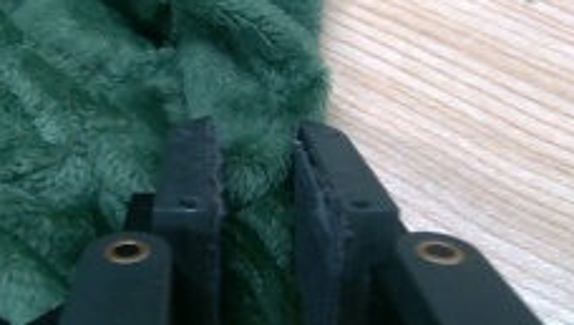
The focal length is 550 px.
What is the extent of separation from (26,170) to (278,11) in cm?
5.0

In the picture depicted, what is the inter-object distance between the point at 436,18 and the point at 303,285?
0.247ft

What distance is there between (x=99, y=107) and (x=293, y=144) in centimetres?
3.4

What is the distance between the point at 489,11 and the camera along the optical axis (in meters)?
0.130

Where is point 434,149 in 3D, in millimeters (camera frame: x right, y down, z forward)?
(29, -3, 118)

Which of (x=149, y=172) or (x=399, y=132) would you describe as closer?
(x=149, y=172)

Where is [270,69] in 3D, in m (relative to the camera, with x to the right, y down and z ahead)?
(-0.003, -0.016, 0.097)

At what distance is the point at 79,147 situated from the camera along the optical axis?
87 mm

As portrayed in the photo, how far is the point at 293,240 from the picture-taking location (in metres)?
0.091

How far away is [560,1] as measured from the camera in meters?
0.130

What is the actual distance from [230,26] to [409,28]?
0.052 meters

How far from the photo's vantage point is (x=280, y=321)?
0.280ft

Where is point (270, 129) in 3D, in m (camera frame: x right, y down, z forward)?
(-0.003, -0.006, 0.095)

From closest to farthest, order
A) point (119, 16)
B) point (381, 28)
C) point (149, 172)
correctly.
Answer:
point (149, 172) → point (119, 16) → point (381, 28)

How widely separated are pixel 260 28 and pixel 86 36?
0.113 ft

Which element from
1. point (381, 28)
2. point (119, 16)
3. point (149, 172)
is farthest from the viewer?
point (381, 28)

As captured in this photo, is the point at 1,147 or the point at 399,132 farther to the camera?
the point at 399,132

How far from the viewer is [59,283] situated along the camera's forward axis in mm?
74

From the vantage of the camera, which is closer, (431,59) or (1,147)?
(1,147)

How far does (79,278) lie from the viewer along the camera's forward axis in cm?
6.0

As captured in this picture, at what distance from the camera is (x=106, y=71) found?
9.7 centimetres

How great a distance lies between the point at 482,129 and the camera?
0.119m

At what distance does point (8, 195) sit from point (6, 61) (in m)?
0.028
